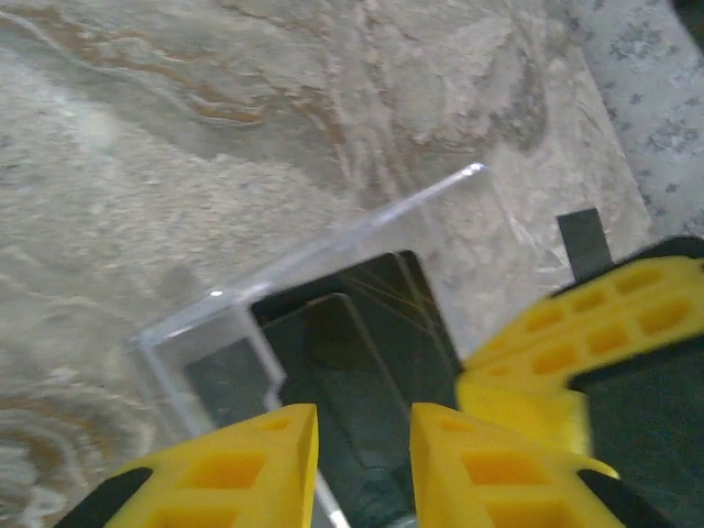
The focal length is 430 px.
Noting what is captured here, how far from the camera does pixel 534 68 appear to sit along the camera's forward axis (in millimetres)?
364

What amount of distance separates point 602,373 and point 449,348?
41 millimetres

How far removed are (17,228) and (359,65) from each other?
0.17 metres

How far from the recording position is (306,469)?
7.9cm

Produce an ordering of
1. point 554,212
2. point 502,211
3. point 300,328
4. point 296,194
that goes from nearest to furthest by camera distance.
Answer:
point 300,328 < point 296,194 < point 502,211 < point 554,212

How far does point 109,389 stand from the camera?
0.12m

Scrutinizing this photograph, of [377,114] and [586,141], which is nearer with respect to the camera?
[377,114]

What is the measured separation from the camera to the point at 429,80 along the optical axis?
0.852 feet

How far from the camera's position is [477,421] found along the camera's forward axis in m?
0.08

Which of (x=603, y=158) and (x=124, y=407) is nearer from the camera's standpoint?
(x=124, y=407)

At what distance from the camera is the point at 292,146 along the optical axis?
18.3 cm

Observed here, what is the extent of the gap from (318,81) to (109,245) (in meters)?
0.12

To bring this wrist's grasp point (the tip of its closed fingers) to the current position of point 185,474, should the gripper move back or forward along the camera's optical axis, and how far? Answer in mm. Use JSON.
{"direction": "back", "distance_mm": 30}

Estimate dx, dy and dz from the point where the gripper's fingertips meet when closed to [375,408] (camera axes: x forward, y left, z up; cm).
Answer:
(2.4, -0.4, -0.4)

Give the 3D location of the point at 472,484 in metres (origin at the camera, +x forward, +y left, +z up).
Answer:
(0.059, -0.016, -0.030)

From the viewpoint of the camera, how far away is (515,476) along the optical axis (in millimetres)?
70

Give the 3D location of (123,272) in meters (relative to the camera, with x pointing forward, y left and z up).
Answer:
(0.132, 0.072, -0.002)

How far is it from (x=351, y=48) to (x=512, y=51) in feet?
0.61

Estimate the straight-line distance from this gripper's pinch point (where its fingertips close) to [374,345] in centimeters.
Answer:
2.6

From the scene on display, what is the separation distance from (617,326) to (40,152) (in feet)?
0.52

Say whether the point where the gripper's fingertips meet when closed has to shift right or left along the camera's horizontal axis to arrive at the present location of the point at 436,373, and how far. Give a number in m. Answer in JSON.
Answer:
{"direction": "right", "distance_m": 0.020}

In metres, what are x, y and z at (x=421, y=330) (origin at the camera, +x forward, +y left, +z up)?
(0.114, -0.017, -0.017)

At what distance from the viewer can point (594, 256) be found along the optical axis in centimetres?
36.0

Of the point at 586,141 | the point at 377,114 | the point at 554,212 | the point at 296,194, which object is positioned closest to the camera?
the point at 296,194

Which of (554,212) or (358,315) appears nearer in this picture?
(358,315)

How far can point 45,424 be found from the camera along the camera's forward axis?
0.368 ft

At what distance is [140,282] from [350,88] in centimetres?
13.8
